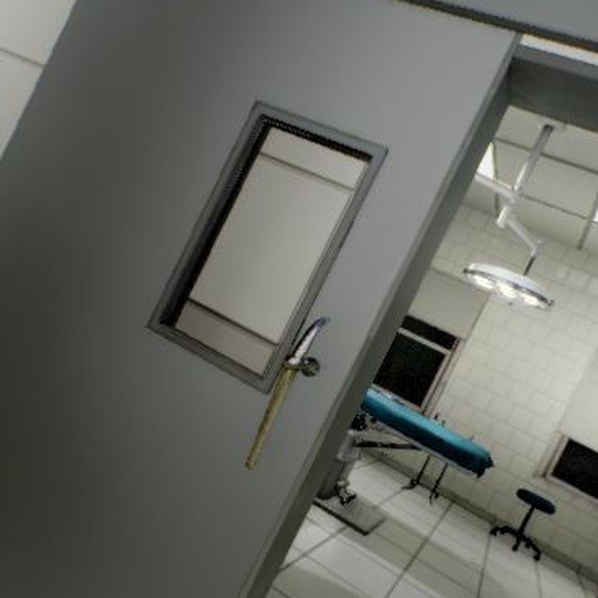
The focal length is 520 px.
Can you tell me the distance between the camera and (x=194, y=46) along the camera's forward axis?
5.83 feet

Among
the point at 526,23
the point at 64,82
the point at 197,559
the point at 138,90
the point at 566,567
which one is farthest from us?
the point at 566,567

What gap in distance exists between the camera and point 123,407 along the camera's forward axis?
1.61 metres

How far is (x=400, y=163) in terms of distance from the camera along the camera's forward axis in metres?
1.42

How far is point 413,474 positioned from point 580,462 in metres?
1.92

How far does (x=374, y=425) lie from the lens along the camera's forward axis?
11.7ft

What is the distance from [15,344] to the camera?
1.81m

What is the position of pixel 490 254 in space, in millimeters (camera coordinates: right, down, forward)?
(2359, -525, 6228)

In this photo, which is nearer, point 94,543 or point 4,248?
point 94,543

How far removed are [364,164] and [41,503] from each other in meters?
1.40

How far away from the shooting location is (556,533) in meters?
5.27

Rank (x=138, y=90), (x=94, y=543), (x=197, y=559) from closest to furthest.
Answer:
1. (x=197, y=559)
2. (x=94, y=543)
3. (x=138, y=90)

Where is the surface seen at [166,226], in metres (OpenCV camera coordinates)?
(-0.39, -0.21, 1.68)

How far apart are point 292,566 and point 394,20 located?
2.49 meters

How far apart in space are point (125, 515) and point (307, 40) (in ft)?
4.82

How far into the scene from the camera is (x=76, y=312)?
175 centimetres

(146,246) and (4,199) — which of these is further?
(4,199)

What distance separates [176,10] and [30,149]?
26.4 inches

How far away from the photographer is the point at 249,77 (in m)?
1.67

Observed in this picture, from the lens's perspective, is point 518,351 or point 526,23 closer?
point 526,23

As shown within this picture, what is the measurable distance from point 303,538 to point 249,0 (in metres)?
2.72

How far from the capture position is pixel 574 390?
217 inches

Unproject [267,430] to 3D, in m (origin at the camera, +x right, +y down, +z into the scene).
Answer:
(-0.07, 0.33, 1.30)
